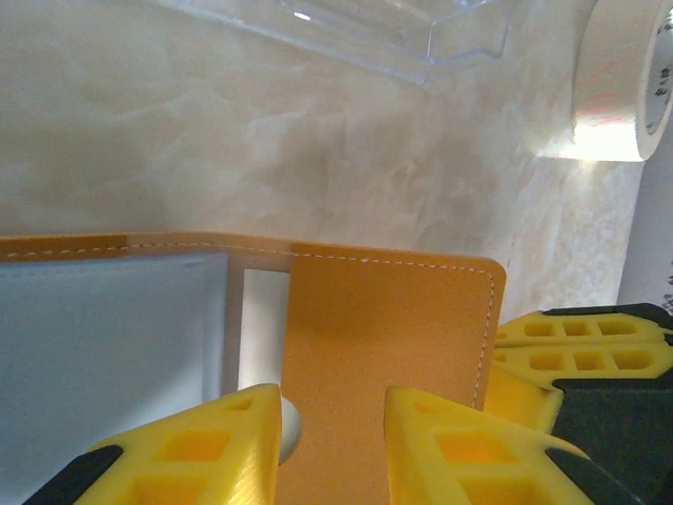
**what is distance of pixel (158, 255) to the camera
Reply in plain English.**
It's 99 mm away.

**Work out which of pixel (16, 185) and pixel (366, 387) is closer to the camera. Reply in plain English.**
Pixel (16, 185) is the nearer one.

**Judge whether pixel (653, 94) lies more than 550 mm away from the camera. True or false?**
False

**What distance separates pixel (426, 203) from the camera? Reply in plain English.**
Approximately 180 mm.

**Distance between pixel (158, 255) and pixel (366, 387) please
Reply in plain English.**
It's about 64 mm.

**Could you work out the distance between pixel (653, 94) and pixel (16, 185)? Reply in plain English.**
398 mm

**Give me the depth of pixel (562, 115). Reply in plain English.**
I'd estimate 264 mm.

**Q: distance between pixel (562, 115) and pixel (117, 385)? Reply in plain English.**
Around 288 mm.

